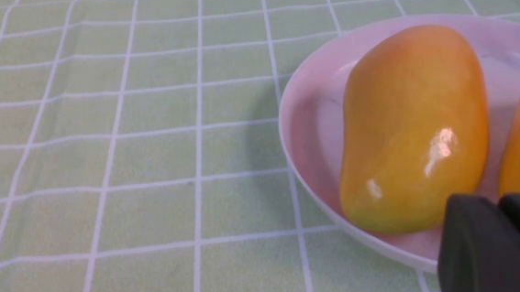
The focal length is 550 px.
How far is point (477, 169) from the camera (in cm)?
23.2
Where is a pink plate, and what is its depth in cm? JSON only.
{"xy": [514, 51], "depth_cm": 34.1}
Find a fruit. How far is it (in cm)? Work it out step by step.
Location: (416, 111)
Edge pixels: (344, 125), (488, 133)
Apparent size = √((488 - 344)² + (133 - 125)²) = 144 px
Real size ≈ 6.2 cm
Depth = focal length × real size / apparent size = 550 × 6.2 / 144 = 23.7 cm
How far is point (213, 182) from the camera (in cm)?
28.9
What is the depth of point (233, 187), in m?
0.286
